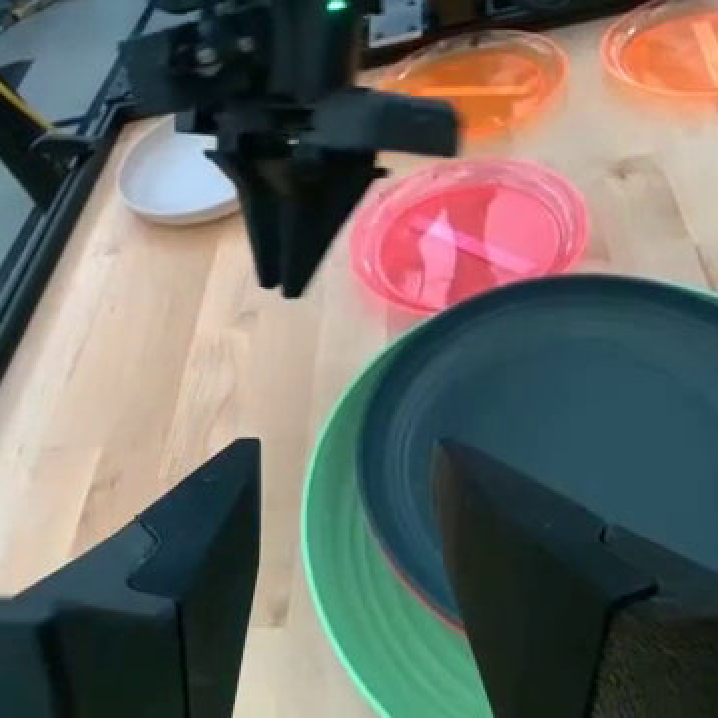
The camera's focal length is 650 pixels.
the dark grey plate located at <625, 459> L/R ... right
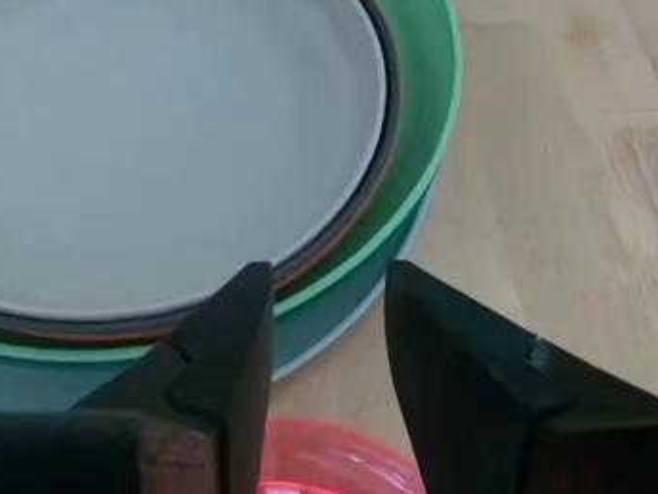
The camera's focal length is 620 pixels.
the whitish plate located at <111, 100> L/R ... left
